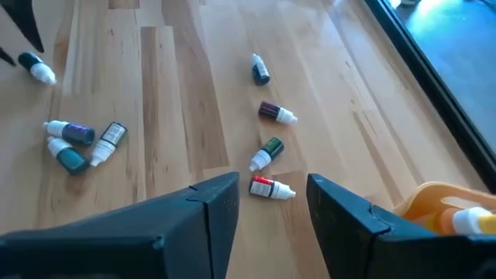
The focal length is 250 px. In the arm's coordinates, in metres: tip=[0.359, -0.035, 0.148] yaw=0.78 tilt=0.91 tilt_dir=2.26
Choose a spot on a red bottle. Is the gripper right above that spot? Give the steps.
Red bottle: at (272, 187)
Where the gripper would land: (245, 242)
Error right in the picture: about 0.026 m
Error up in the picture: about 0.052 m
Picture right, in the arm's axes = (cos(yaw), sin(yaw)) = (cos(0.78), sin(0.78)) = (0.711, 0.703)
Picture up, in the arm's axes = (-sin(yaw), cos(yaw)) = (-0.703, 0.711)
Move = error right * picture right + error up * picture up = 0.026 * (0.711, 0.703) + 0.052 * (-0.703, 0.711) = (-0.018, 0.055) m
New position = tip + move = (0.359, -0.035) + (-0.018, 0.055) = (0.341, 0.020) m
Distance to move = sqrt((-0.018)^2 + 0.055^2) = 0.058 m
Lined up (within 0.02 m)? 0.058 >= 0.02, so no
